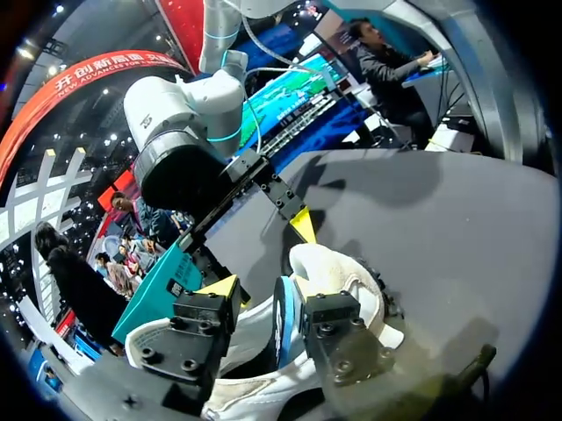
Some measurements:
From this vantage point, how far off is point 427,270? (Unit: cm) 13.0
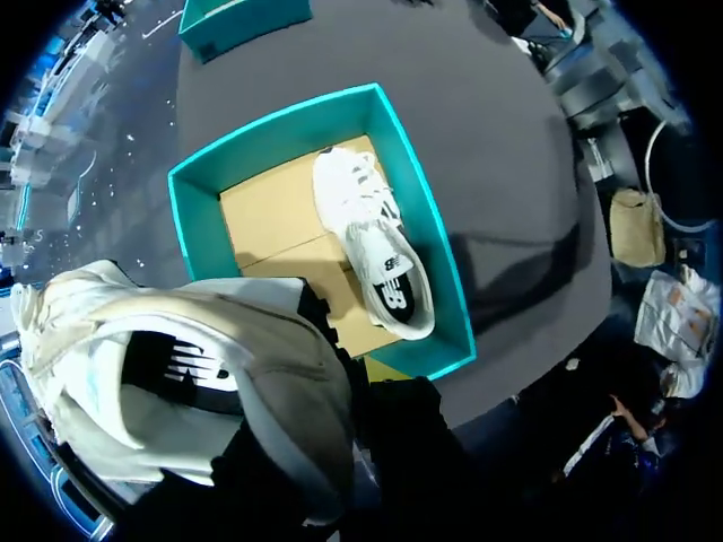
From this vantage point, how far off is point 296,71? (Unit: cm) 35.2
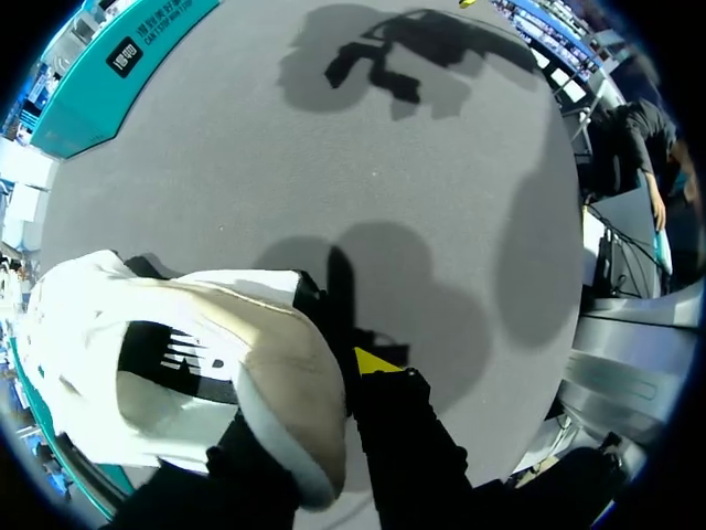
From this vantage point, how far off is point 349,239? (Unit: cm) 15.9
